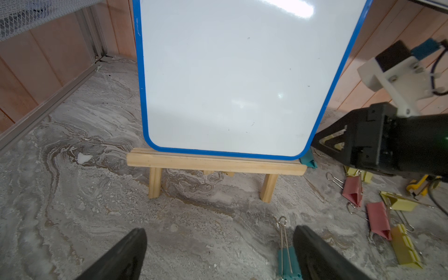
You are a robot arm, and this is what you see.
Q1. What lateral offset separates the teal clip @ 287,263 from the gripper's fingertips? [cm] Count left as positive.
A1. -8.4

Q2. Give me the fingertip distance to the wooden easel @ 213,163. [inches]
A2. 3.7

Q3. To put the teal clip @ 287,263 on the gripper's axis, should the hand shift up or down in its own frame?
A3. down

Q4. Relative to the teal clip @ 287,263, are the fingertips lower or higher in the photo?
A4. higher

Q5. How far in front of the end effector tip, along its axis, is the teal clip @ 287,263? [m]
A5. 0.049

